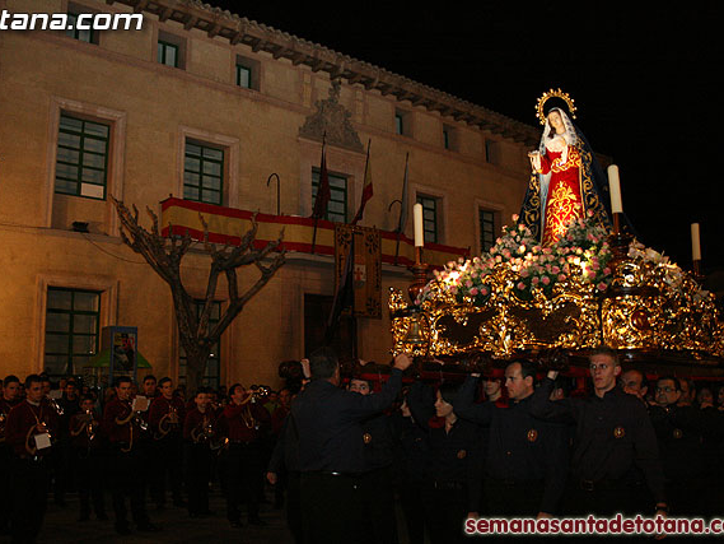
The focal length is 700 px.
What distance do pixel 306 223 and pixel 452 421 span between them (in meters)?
14.0

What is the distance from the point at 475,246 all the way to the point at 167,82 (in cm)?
1163

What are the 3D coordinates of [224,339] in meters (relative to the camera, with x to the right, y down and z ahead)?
(-3.62, 1.78, 18.47)

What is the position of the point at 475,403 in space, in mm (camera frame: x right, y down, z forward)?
(831, 962, 5141)

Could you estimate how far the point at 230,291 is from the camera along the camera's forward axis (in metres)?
16.2

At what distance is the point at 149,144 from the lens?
1804 cm

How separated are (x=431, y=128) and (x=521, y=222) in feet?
54.3

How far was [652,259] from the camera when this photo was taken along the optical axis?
6.39 metres

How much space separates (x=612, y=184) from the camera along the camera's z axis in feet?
20.7

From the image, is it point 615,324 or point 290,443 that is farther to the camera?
point 615,324

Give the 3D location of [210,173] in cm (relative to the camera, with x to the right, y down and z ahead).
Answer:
(-419, -271, 1937)

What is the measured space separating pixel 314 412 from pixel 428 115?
67.9ft

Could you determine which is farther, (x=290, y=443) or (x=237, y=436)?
(x=237, y=436)

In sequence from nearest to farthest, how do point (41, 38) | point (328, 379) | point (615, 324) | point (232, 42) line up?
point (328, 379), point (615, 324), point (41, 38), point (232, 42)

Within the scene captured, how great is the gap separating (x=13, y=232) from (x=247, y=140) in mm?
6725

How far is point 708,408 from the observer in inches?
248

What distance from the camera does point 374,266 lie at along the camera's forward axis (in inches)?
794

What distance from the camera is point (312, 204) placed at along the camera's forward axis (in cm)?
2073

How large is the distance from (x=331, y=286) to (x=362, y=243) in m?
1.54

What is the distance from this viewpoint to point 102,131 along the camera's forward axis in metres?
17.8

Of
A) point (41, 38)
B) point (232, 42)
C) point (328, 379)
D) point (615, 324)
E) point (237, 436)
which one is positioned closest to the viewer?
point (328, 379)

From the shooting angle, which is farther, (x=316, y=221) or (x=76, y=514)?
(x=316, y=221)

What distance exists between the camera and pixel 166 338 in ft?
57.7
